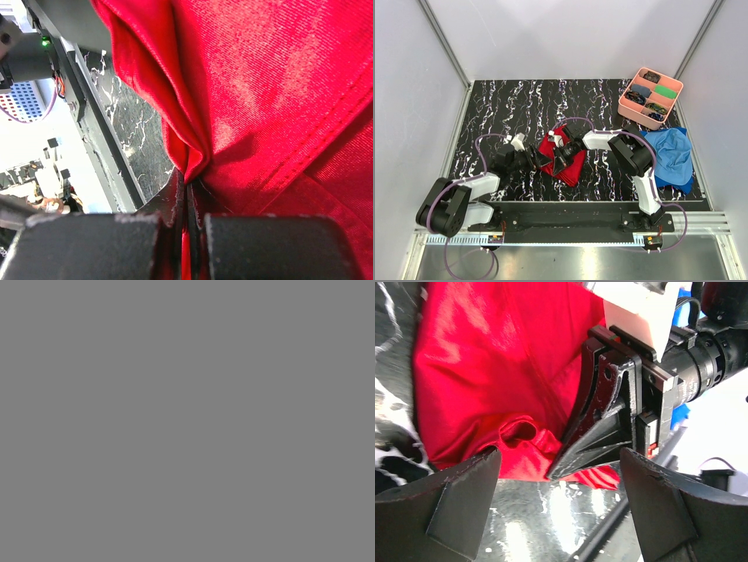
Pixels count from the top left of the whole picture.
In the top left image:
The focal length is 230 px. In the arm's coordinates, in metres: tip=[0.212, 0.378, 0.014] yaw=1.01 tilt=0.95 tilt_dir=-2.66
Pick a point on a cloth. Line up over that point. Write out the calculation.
Cloth: pixel (188, 175)
Spot straight below the gripper: (186, 172)
Gap right in the picture ≈ 0.017 m
Gap up in the picture ≈ 0.012 m
Picture right, in the arm's axes = (cos(yaw), sin(yaw)) = (cos(1.01), sin(1.01)) = (0.532, 0.847)
Picture up, in the arm's axes = (-sin(yaw), cos(yaw)) = (-0.847, 0.532)
Move = gap right × picture right + gap up × picture up = 0.017 × (0.532, 0.847) + 0.012 × (-0.847, 0.532) = (-0.001, 0.021) m
Target = tip + move = (0.212, 0.378) + (-0.001, 0.021) = (0.211, 0.399) m
Length of the move = √((-0.001)² + 0.021²) = 0.021 m
Lined up to begin with (within 0.02 m)? 0.021 ≥ 0.02, so no
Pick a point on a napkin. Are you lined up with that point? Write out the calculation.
Napkin: pixel (268, 87)
Spot straight below the gripper: (186, 172)
Gap right in the picture ≈ 0.050 m
Gap up in the picture ≈ 0.063 m
Picture right, in the arm's axes = (cos(yaw), sin(yaw)) = (cos(1.01), sin(1.01)) = (0.532, 0.847)
Picture up, in the arm's axes = (-sin(yaw), cos(yaw)) = (-0.847, 0.532)
Move = gap right × picture right + gap up × picture up = 0.050 × (0.532, 0.847) + 0.063 × (-0.847, 0.532) = (-0.027, 0.076) m
Target = tip + move = (0.212, 0.378) + (-0.027, 0.076) = (0.185, 0.454) m
Length of the move = √((-0.027)² + 0.076²) = 0.081 m
Lined up (within 0.02 m)? 0.081 ≥ 0.02, so no
